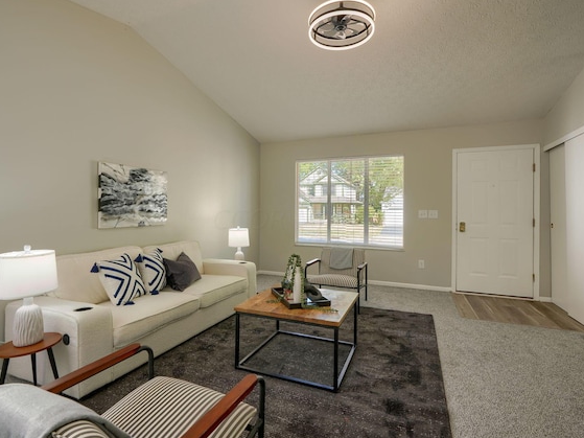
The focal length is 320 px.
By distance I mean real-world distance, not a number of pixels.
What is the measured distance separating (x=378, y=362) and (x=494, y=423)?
0.84 metres

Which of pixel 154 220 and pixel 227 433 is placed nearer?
pixel 227 433

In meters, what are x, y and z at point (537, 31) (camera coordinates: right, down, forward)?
(2.18, -1.66, 2.91)

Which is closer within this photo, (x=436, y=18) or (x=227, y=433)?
(x=227, y=433)

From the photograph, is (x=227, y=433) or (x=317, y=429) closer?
(x=227, y=433)

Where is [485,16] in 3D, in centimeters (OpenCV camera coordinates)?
(165, -173, 278)

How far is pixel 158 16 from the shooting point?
119 inches

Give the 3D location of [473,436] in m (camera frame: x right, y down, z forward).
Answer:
(0.98, 1.18, 1.76)

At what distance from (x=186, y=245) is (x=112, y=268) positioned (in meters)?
1.18

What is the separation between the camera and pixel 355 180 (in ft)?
17.3

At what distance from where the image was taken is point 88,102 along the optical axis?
2.83 meters

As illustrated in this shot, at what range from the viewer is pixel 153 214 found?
3543 mm

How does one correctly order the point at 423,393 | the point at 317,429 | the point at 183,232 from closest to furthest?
1. the point at 317,429
2. the point at 423,393
3. the point at 183,232

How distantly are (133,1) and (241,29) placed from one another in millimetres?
994

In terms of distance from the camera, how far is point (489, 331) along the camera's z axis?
324 cm

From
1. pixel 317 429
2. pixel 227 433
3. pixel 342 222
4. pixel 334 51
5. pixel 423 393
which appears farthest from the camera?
pixel 342 222

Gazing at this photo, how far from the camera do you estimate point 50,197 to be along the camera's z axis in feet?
8.37

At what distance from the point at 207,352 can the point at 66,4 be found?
321 centimetres

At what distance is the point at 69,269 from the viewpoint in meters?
2.52

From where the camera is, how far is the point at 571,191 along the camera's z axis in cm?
367

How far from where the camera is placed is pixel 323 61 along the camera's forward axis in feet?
11.5

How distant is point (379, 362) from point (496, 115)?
367cm

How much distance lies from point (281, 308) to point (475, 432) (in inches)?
53.7
